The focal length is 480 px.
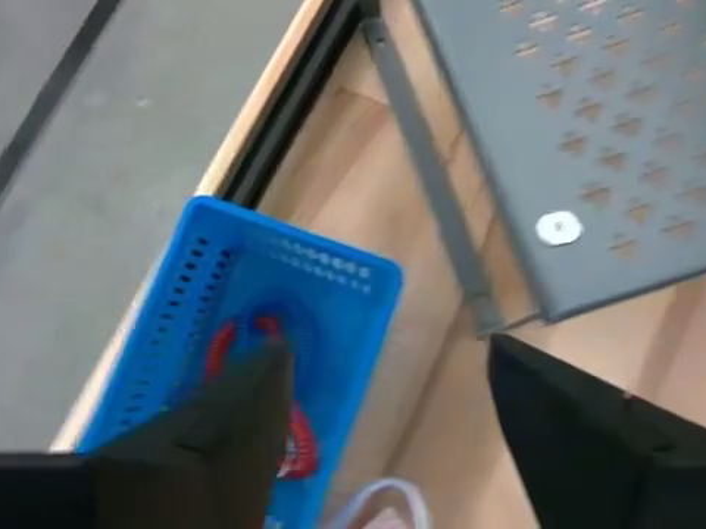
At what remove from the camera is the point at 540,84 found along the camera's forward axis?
0.433 ft

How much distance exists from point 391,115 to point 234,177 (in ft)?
0.328

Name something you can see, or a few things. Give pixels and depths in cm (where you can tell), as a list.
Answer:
- matt grey perforated metal rack (642, 132): 12.6 cm
- blue bin (274, 331)

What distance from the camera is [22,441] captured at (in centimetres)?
111.7

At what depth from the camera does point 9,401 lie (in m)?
1.141

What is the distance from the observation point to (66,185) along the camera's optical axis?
124.5 centimetres

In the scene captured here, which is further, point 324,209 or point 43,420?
point 43,420

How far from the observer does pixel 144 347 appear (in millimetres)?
229

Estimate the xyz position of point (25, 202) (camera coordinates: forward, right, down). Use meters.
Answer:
(1.254, -0.870, -0.166)

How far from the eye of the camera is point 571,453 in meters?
0.075

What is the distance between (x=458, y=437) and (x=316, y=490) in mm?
84

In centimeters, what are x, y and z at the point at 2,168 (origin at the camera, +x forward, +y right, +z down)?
(128.8, -95.8, -26.3)

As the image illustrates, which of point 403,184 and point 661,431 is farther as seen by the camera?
point 403,184

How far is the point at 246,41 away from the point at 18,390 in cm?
104.4

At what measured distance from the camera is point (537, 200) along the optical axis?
0.126 m

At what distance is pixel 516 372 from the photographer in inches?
3.60

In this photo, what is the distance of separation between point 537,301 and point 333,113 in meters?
0.205

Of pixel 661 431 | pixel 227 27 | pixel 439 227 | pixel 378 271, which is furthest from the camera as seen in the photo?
pixel 227 27
